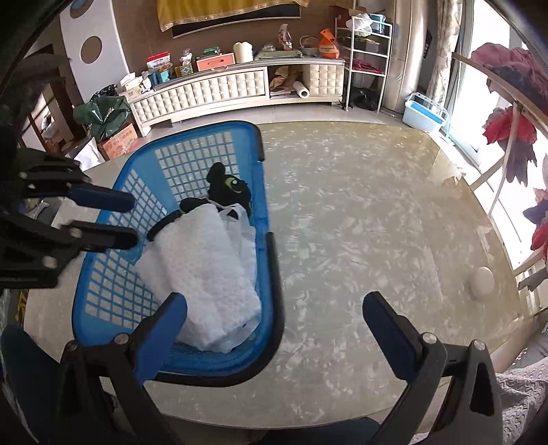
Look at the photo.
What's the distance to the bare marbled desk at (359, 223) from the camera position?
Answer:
The camera is separated from the bare marbled desk at (359, 223) by 11.8 inches.
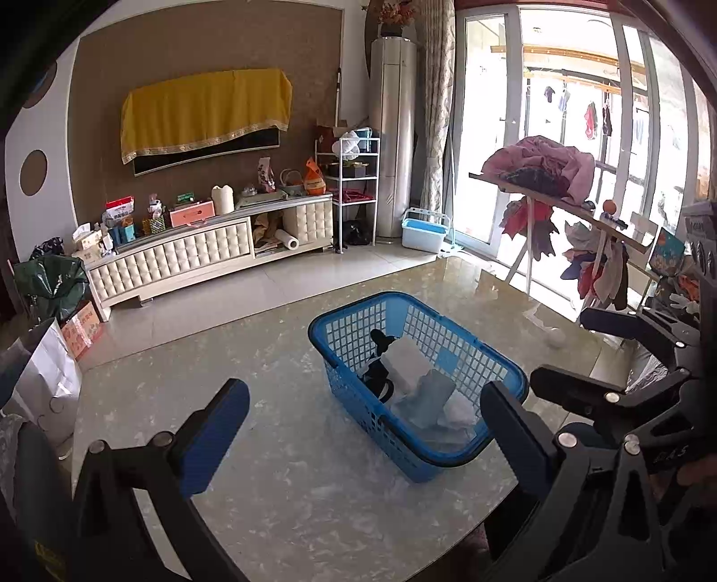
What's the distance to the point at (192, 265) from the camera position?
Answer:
The camera is separated from the point at (192, 265) by 56.0 inches.
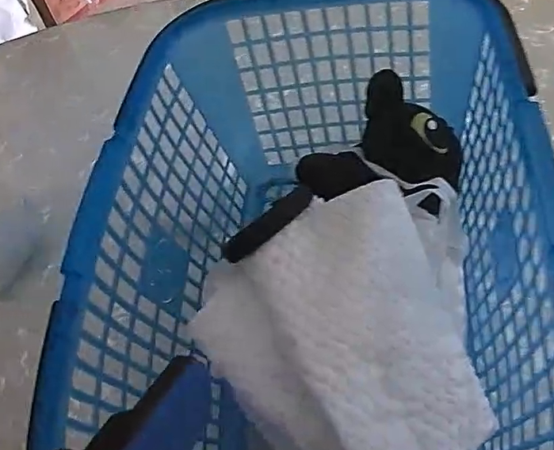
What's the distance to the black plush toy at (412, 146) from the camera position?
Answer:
The camera is separated from the black plush toy at (412, 146) by 9.2 inches.
